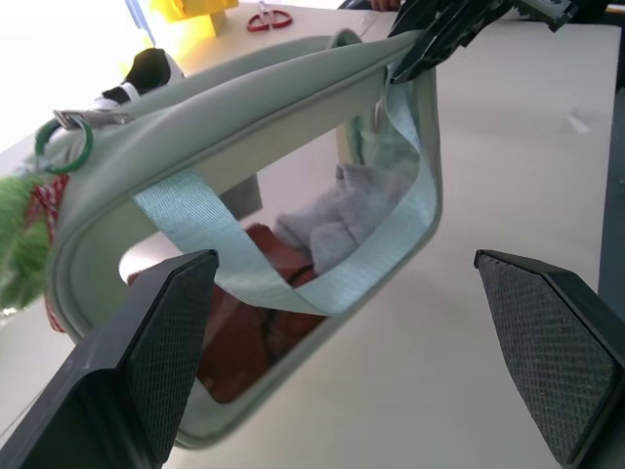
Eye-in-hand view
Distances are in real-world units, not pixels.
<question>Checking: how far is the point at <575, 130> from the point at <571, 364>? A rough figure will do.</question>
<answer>0.48 metres</answer>
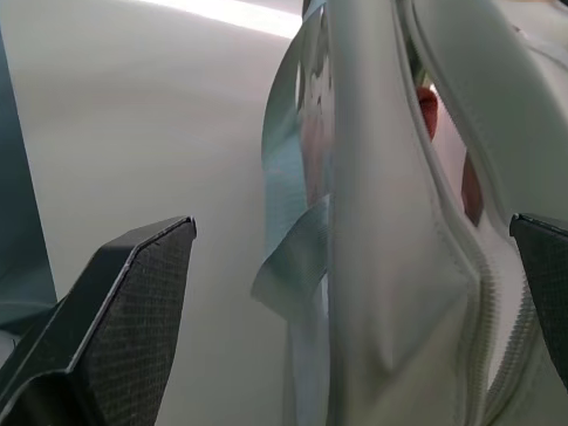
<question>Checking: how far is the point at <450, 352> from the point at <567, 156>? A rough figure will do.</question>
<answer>0.06 metres</answer>
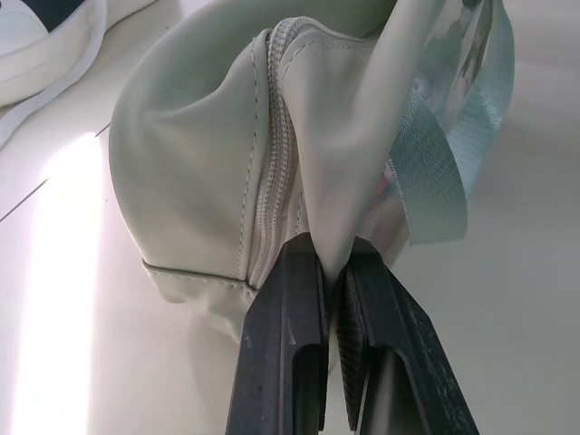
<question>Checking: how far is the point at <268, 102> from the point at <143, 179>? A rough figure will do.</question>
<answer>0.05 metres</answer>
